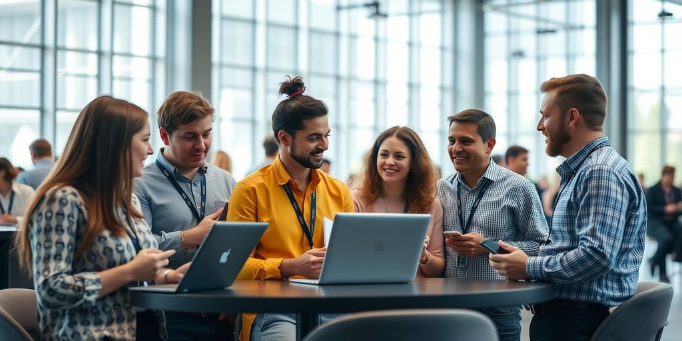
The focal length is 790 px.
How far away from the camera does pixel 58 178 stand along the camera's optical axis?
94.0 inches

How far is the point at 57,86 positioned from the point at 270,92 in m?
4.28

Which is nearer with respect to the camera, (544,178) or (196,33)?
(196,33)

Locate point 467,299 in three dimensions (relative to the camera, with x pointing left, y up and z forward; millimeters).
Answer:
(-368, -375, 2311)

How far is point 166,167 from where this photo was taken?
3443 mm

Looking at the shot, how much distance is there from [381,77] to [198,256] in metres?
16.0

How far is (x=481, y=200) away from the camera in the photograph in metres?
3.47

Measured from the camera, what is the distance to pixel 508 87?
20281 mm

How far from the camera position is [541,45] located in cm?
2008

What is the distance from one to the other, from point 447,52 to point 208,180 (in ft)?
54.4

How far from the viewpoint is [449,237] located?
10.3 feet

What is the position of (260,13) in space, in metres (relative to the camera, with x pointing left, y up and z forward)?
(1.60, 3.12, 15.77)

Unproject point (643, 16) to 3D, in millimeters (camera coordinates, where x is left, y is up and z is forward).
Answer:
(-7153, 3652, 18781)

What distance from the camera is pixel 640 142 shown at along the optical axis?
1928 cm

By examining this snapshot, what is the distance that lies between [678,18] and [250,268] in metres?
14.9

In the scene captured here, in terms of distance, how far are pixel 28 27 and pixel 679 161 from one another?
14658mm

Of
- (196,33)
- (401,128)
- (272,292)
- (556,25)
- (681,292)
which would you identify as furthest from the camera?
(556,25)

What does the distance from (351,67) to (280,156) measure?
1435 cm

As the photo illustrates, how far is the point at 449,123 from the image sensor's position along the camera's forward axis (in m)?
3.75

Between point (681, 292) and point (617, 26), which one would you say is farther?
point (617, 26)

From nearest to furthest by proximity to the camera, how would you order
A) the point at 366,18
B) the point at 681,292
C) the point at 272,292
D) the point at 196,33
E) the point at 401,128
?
the point at 272,292, the point at 401,128, the point at 681,292, the point at 196,33, the point at 366,18

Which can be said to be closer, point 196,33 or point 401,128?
point 401,128

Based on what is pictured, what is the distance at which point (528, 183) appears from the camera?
351cm
